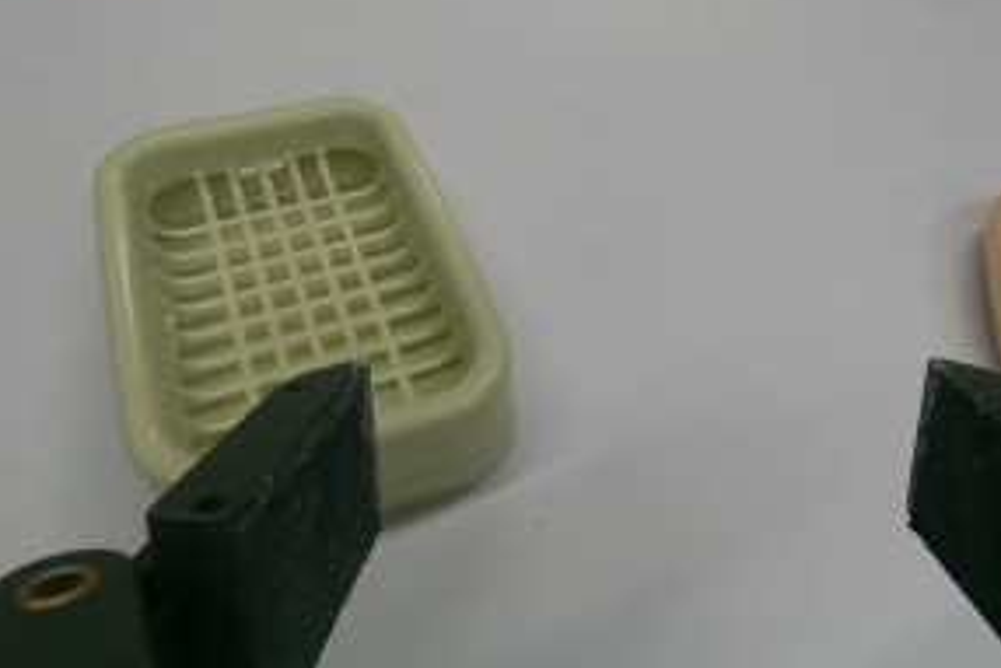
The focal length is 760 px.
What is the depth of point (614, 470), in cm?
19.5
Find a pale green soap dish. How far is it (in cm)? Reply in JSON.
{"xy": [295, 295], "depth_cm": 20.5}
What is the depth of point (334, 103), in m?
0.23
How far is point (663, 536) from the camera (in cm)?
18.5
